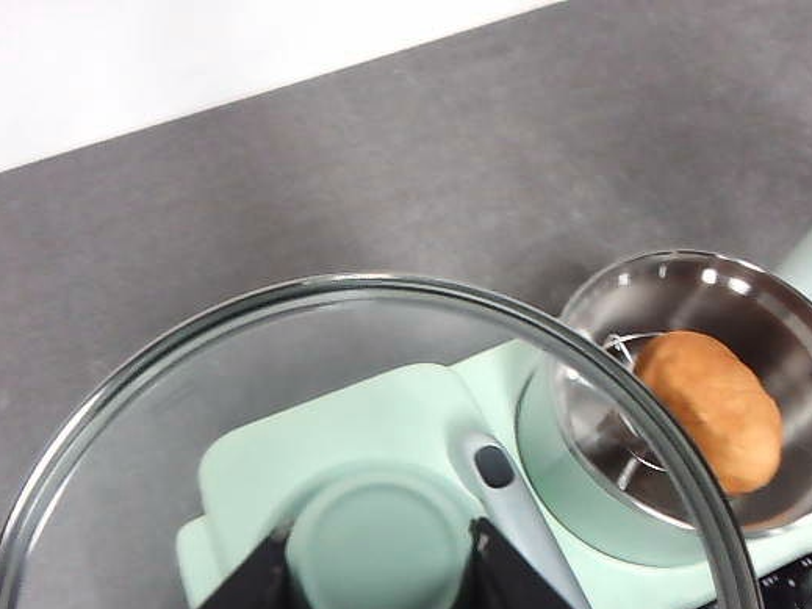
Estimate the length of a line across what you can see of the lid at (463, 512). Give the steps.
True size ≈ 16.0 cm
Endpoints: (13, 512), (726, 512)
Apparent size = 726 − 13 = 713 px
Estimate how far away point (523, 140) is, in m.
0.598
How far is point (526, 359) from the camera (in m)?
0.451
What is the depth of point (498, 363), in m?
0.452
